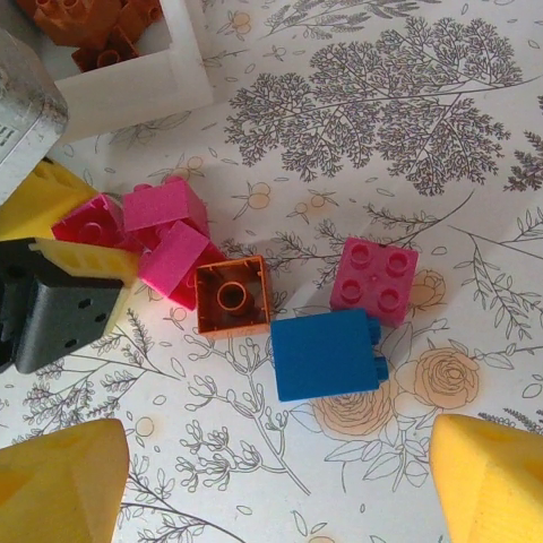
Input: If the photo is cropped starting at the lower edge, would the pink brick at 153,208 be removed before the blue brick at 324,356?
Output: no
Input: If the photo were mistakenly rotated 180 degrees and then flipped left-to-right, which side of centre would the pink brick at 153,208 be on, left or right?
Output: left
Input: Suppose the pink lego at 375,277 gets towed away from the pink brick at 153,208. Which side of the pink lego at 375,277 is at the back, left or right?
Output: left
Input: To approach the pink lego at 375,277, should a gripper at the image's centre head right or left in the picture?
Output: right
